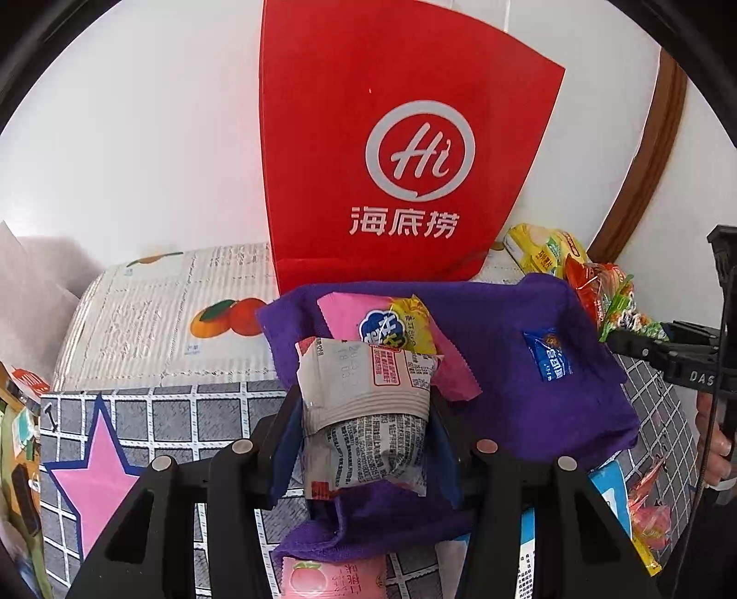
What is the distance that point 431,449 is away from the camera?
9.4cm

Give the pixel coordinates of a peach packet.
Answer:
[332,576]

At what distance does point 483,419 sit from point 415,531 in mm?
115

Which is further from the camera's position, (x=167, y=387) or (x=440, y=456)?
(x=167, y=387)

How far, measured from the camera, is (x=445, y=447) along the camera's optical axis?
8.1cm

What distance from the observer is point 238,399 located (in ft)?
0.657

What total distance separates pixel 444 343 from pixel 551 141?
0.362m

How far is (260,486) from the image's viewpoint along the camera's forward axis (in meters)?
0.063

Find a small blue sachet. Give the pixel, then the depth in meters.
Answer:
(548,355), 0.248 meters

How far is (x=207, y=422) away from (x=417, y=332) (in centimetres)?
17.2

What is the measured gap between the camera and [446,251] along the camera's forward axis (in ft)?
0.858

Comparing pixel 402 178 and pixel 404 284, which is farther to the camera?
pixel 404 284

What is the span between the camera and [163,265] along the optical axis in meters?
0.285

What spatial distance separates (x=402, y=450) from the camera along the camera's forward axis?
8.7 cm

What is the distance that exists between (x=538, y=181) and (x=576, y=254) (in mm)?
132

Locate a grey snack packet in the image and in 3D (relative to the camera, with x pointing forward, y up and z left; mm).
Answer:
(364, 405), at (93, -29, -1)

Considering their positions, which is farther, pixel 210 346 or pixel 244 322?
pixel 244 322

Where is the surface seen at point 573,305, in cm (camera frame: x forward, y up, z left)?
(27.8, 1.7, -26.1)

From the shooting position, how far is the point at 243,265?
0.996 feet

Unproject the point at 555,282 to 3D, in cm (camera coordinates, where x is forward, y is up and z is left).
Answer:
(29.5, 4.7, -24.5)

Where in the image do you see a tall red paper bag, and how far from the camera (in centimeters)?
(396,138), 16.4 centimeters

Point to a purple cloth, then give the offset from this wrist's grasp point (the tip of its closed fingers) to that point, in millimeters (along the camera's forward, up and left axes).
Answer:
[529, 415], offset (86, -54, -155)
